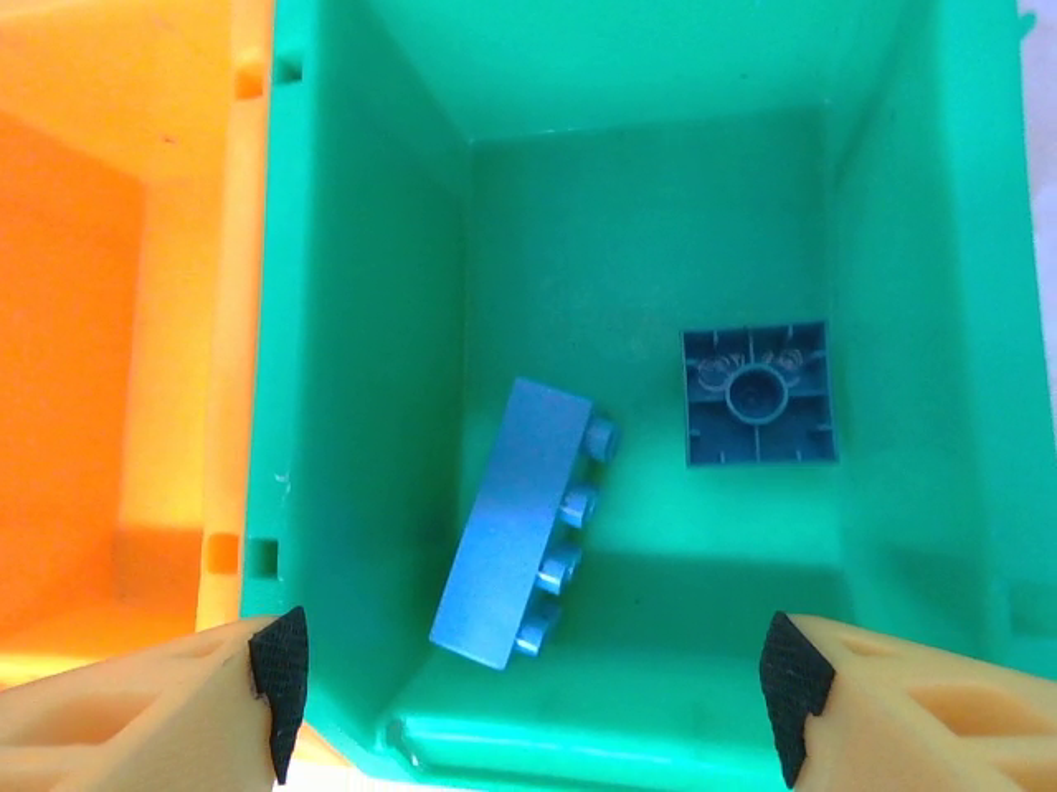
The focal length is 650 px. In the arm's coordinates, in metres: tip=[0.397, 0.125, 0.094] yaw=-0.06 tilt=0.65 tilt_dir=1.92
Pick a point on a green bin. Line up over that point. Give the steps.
Green bin: at (379, 248)
Where the gripper would land: (618, 579)
Gap right in the image ≈ -0.040 m
Gap up in the image ≈ 0.074 m
Image right, in the arm's axes = (cos(yaw), sin(yaw)) = (cos(-0.06), sin(-0.06)) = (0.998, -0.060)
Image up, in the arm's axes = (-sin(yaw), cos(yaw)) = (0.060, 0.998)
Move = gap right × image right + gap up × image up = -0.040 × (0.998, -0.060) + 0.074 × (0.060, 0.998) = (-0.035, 0.076) m
Target = tip + move = (0.397, 0.125) + (-0.035, 0.076) = (0.362, 0.201) m
Distance to move = √((-0.035)² + 0.076²) = 0.084 m
Lined up to begin with (within 0.02 m)? 0.084 ≥ 0.02, so no
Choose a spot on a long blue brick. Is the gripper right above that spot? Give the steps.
Long blue brick: at (512, 520)
Where the gripper would land: (618, 579)
Gap right in the image ≈ -0.018 m
Gap up in the image ≈ 0.017 m
Image right, in the arm's axes = (cos(yaw), sin(yaw)) = (cos(-0.06), sin(-0.06)) = (0.998, -0.060)
Image up, in the arm's axes = (-sin(yaw), cos(yaw)) = (0.060, 0.998)
Move = gap right × image right + gap up × image up = -0.018 × (0.998, -0.060) + 0.017 × (0.060, 0.998) = (-0.017, 0.018) m
Target = tip + move = (0.397, 0.125) + (-0.017, 0.018) = (0.380, 0.143) m
Distance to move = √((-0.017)² + 0.018²) = 0.025 m
Lined up (within 0.02 m)? 0.025 ≥ 0.02, so no
